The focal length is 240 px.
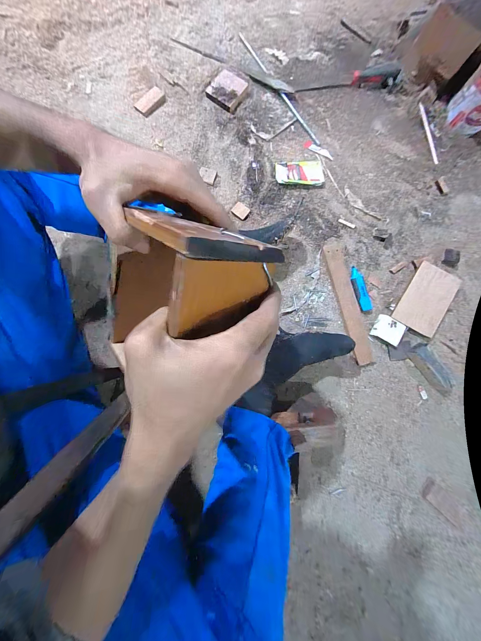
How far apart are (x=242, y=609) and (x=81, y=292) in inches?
23.23

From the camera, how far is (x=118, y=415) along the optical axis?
33.0 centimetres

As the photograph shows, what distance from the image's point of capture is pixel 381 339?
1.656ft

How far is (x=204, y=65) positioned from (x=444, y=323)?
886 mm

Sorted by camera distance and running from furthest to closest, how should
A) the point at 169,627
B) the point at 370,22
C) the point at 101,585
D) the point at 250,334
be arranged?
1. the point at 370,22
2. the point at 169,627
3. the point at 101,585
4. the point at 250,334

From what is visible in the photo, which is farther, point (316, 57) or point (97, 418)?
point (316, 57)

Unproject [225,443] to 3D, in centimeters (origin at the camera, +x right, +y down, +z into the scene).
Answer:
(-2.5, 20.5, 39.6)

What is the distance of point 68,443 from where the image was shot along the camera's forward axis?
11.41 inches

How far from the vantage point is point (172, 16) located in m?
0.712

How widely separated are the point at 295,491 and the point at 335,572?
158 mm

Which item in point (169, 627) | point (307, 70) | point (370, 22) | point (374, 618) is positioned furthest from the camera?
point (370, 22)

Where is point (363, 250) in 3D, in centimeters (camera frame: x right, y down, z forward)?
(28.1, -16.0, 54.3)

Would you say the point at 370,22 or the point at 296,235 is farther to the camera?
the point at 370,22

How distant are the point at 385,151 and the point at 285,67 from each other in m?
0.350

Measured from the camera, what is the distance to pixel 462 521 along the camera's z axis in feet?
1.526

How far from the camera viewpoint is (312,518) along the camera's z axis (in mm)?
452

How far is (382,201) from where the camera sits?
1.873 feet

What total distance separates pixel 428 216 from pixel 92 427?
0.795 meters

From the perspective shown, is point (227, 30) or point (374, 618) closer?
point (374, 618)

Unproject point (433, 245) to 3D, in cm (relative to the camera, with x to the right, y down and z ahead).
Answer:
(45.1, -17.5, 55.4)

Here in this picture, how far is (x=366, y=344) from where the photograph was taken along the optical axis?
50.7 cm

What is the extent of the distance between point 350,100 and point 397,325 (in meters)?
0.601

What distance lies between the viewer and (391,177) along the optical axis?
58.3 cm
